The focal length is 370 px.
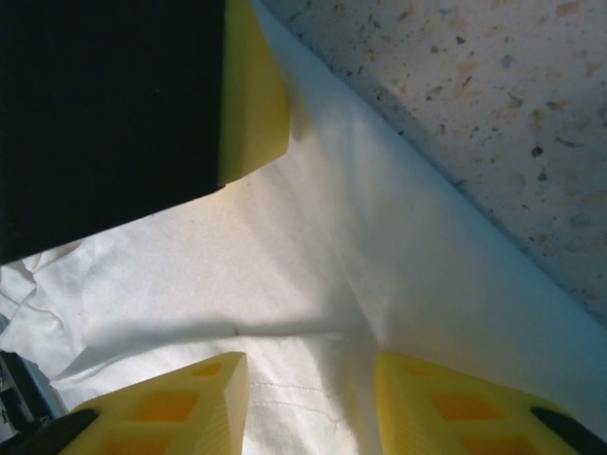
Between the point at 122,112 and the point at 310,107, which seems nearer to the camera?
the point at 122,112

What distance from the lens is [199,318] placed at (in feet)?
0.486

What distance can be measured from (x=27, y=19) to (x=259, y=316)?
105mm

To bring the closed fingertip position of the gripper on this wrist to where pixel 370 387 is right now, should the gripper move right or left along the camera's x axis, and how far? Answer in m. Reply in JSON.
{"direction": "right", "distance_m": 0.019}

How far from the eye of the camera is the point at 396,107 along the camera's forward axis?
0.092 meters

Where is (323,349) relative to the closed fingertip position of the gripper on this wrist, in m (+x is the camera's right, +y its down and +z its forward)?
(0.005, 0.004, 0.027)

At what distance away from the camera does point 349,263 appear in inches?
4.27

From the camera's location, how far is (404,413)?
67mm

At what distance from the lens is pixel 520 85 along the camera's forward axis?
0.250 feet

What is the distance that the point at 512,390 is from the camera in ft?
0.223

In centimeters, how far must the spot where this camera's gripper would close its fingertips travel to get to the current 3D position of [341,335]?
2.4

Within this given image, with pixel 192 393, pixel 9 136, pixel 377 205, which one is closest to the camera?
pixel 9 136

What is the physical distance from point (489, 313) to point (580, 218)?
0.029 meters

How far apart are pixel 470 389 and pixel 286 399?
0.264ft

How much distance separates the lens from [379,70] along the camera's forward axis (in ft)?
0.304

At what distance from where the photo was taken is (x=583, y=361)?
0.257 ft

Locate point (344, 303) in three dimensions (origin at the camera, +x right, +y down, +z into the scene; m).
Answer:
(0.012, 0.022, 0.112)

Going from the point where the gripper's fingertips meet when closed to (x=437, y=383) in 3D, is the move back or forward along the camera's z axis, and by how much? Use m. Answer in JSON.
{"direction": "back", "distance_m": 0.022}

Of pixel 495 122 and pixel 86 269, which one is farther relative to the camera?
pixel 86 269

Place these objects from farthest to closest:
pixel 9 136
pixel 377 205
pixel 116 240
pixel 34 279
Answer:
pixel 34 279, pixel 116 240, pixel 377 205, pixel 9 136

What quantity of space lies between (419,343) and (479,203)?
0.041 meters

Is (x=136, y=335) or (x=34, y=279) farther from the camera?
(x=34, y=279)

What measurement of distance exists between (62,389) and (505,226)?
26.2 cm

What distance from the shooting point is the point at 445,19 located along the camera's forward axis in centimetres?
8.2

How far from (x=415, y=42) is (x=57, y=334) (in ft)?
0.819

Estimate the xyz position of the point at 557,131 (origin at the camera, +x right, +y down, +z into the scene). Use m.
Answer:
(0.051, -0.020, 0.074)

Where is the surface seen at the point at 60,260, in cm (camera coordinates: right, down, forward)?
(-12.8, 1.5, 19.3)
